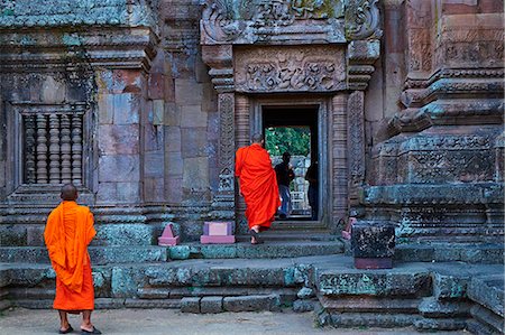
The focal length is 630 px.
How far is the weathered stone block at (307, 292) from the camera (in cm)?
669.5
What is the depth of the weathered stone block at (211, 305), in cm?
671.5
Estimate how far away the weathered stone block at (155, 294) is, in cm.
707.8
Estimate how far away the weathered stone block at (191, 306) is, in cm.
676.2
